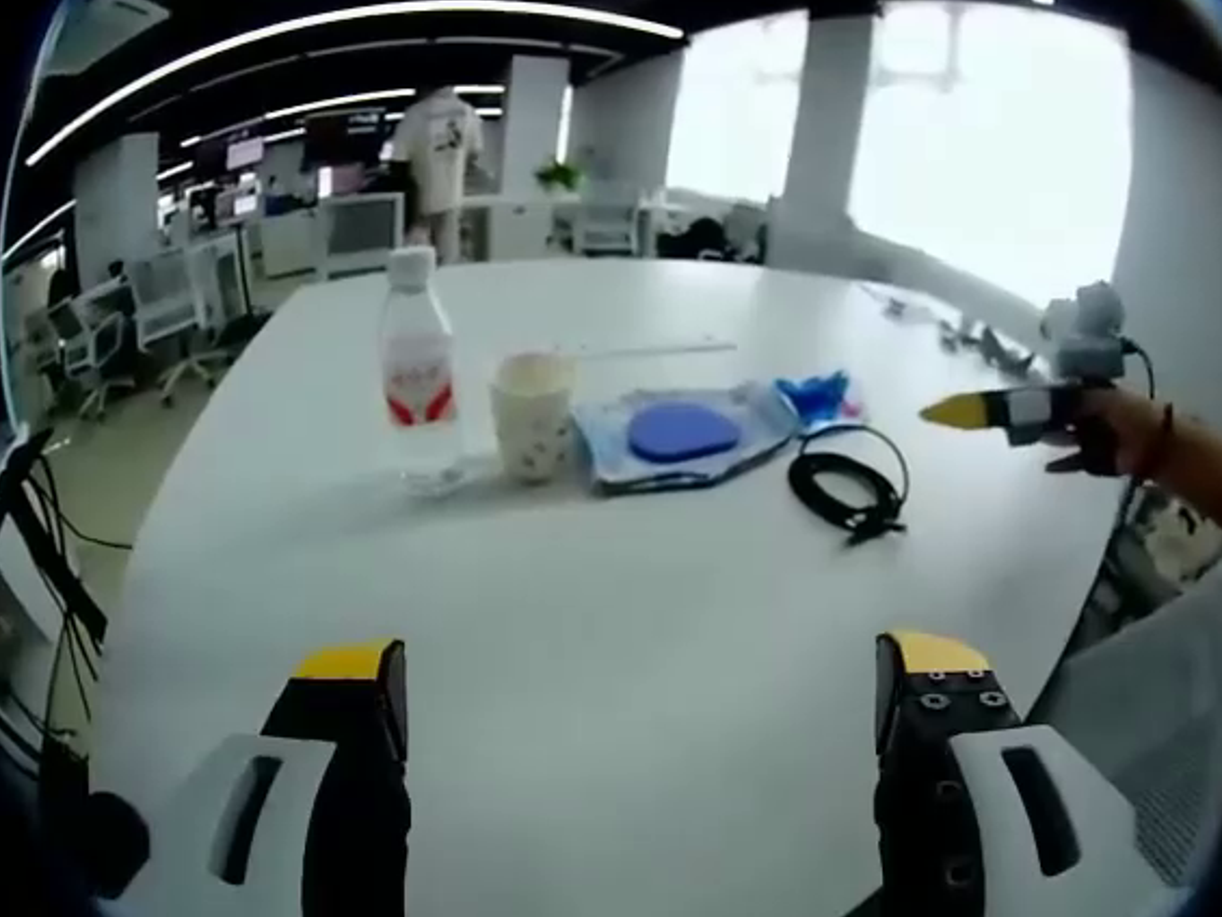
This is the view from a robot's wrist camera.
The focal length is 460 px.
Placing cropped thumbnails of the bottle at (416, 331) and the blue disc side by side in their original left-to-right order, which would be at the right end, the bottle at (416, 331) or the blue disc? the blue disc
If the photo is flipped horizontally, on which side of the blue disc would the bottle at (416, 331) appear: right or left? right
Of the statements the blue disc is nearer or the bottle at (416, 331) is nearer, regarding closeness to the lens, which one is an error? the blue disc is nearer
